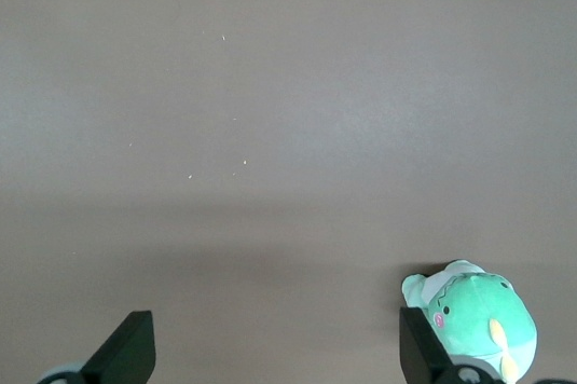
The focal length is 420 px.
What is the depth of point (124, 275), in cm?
60.9
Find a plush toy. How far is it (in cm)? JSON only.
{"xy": [476, 313], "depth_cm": 41.6}
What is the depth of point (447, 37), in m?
0.582
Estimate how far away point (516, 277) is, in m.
0.588
